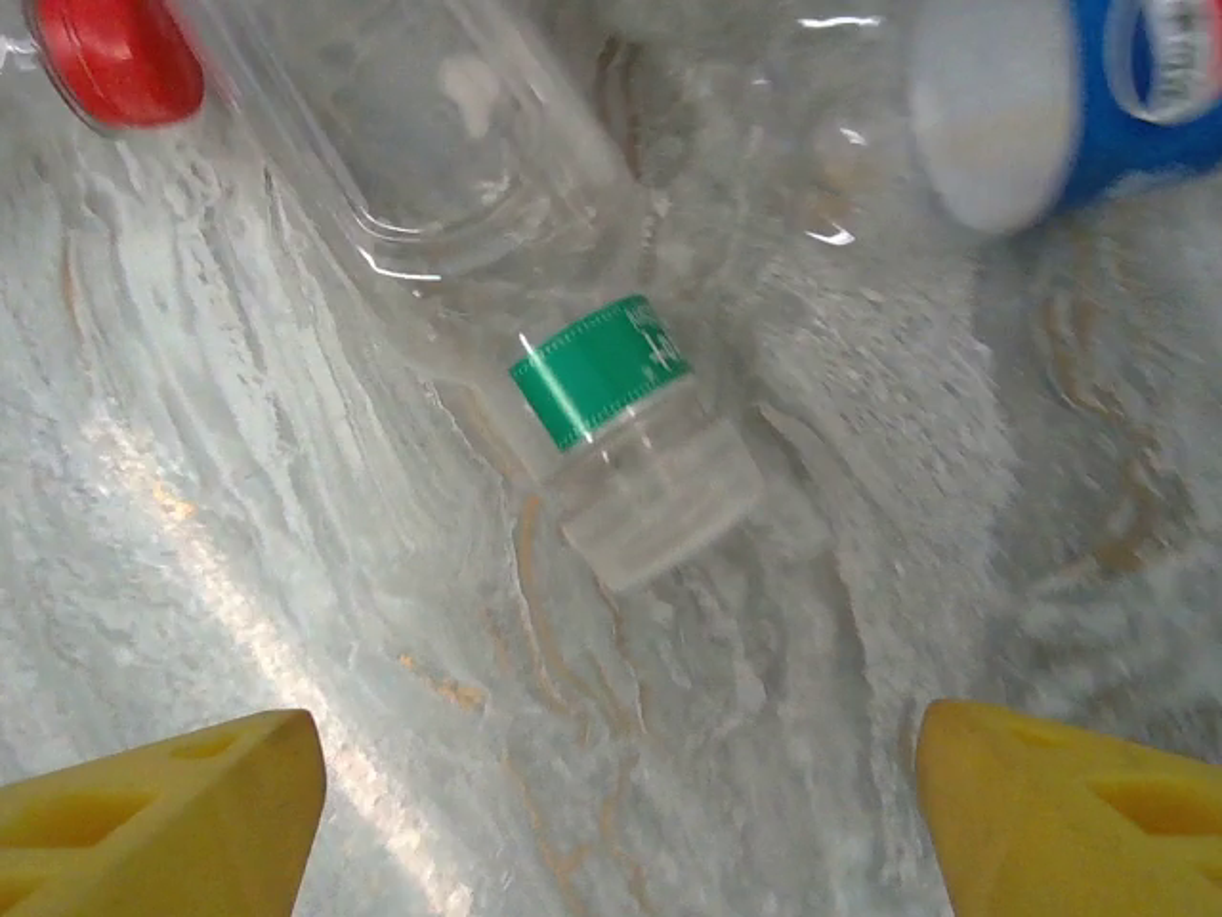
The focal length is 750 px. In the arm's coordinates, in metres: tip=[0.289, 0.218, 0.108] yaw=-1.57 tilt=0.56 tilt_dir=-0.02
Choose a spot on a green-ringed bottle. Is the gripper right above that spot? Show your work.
Green-ringed bottle: at (611, 409)
Spot straight below the gripper: (615, 648)
Gap right in the picture ≈ 0.000 m
Gap up in the picture ≈ 0.049 m
Picture right, in the arm's axes = (cos(yaw), sin(yaw)) = (cos(-1.57), sin(-1.57)) = (0.001, -1.000)
Picture up, in the arm's axes = (-sin(yaw), cos(yaw)) = (1.000, 0.001)
Move = gap right · picture right + gap up · picture up = 0.000 · (0.001, -1.000) + 0.049 · (1.000, 0.001) = (0.049, 0.000) m
Goal = tip + move = (0.289, 0.218) + (0.049, 0.000) = (0.338, 0.218) m
Distance to move = √(0.049² + 0.000²) = 0.049 m
Lined up (within 0.02 m)? 0.049 ≥ 0.02, so no
